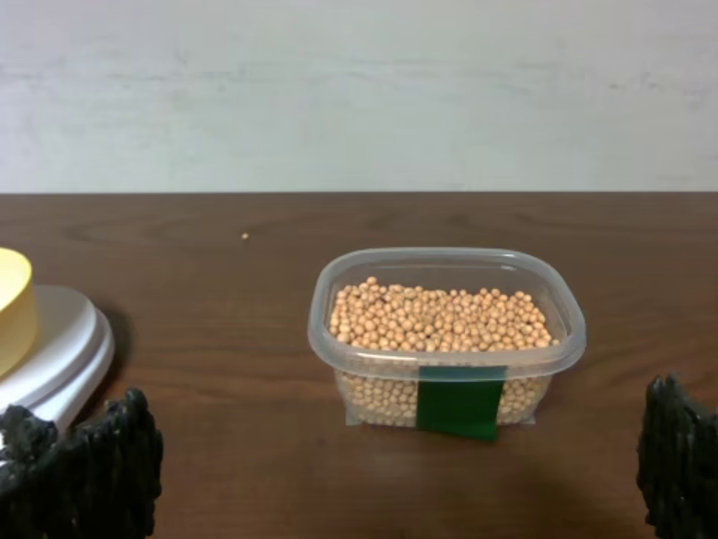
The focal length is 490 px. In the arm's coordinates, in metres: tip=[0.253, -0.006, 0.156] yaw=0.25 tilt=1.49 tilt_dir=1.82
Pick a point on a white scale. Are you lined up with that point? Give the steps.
White scale: at (56, 376)
Where the gripper would land if it went straight down: below the image
Gap right in the image ~ -0.203 m
Gap up in the image ~ 0.153 m
Image right, in the arm's axes = (cos(yaw), sin(yaw)) = (cos(0.25), sin(0.25)) = (0.969, 0.247)
Image up, in the arm's axes = (-sin(yaw), cos(yaw)) = (-0.247, 0.969)
Move = gap right * image right + gap up * image up = -0.203 * (0.969, 0.247) + 0.153 * (-0.247, 0.969) = (-0.234, 0.098) m
Target = tip + move = (0.253, -0.006) + (-0.234, 0.098) = (0.019, 0.092) m
Distance to move = sqrt((-0.234)**2 + 0.098**2) = 0.254 m
Lined up (within 0.02 m)? 0.254 >= 0.02, so no
